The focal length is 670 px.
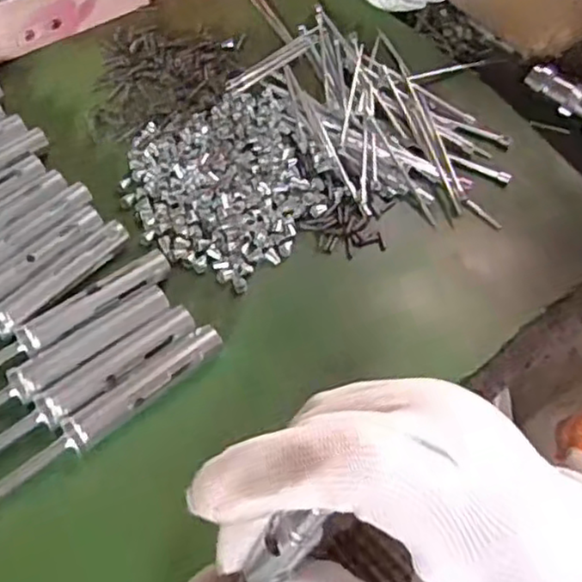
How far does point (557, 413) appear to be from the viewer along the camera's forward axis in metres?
0.513

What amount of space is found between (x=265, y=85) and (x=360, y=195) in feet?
0.365

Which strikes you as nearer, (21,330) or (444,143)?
(21,330)

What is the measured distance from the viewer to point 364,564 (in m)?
0.220

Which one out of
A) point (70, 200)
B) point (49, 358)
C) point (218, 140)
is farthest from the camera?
point (218, 140)

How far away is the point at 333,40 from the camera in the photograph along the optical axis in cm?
47.9

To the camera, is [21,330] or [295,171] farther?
[295,171]

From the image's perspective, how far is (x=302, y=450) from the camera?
0.177m

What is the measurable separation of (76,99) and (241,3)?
0.517 feet

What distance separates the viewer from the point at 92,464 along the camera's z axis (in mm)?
339

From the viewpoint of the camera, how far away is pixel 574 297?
0.412 meters

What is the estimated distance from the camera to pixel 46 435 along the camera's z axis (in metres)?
0.333

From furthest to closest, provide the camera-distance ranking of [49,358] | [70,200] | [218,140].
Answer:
[218,140], [70,200], [49,358]

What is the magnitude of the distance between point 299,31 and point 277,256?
190 mm

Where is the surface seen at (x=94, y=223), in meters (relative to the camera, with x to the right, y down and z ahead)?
(-0.114, -0.039, 0.382)

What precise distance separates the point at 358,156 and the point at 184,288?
0.142 m

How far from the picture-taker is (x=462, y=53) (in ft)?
1.653

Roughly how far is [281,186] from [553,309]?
0.569 ft

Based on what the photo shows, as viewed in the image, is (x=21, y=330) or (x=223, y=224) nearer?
(x=21, y=330)

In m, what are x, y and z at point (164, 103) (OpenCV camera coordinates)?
(-0.087, -0.128, 0.439)

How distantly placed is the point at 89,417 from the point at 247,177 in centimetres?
17.2

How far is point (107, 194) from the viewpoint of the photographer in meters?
0.410

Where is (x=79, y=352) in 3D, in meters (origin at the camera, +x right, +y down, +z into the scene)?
(-0.110, 0.031, 0.348)
